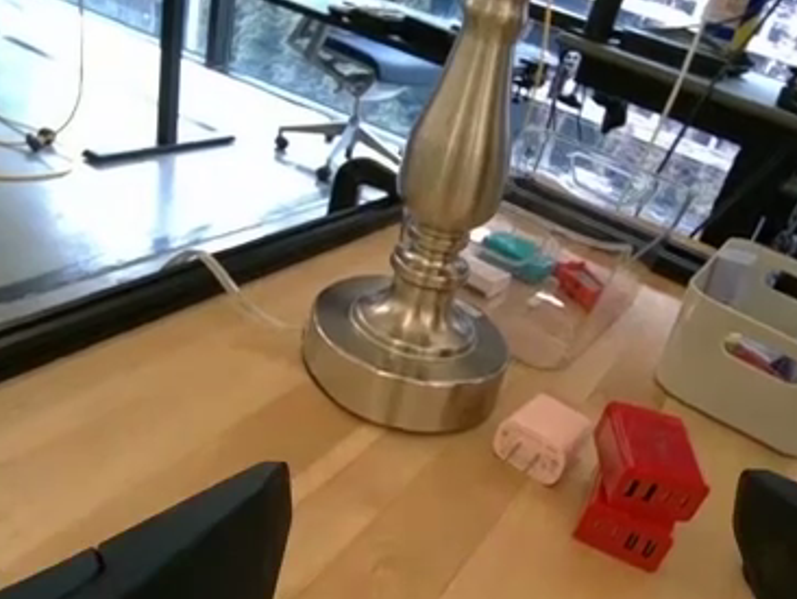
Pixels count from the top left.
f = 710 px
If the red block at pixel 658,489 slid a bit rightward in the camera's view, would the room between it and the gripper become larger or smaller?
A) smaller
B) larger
B
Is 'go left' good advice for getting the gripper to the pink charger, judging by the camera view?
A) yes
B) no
B
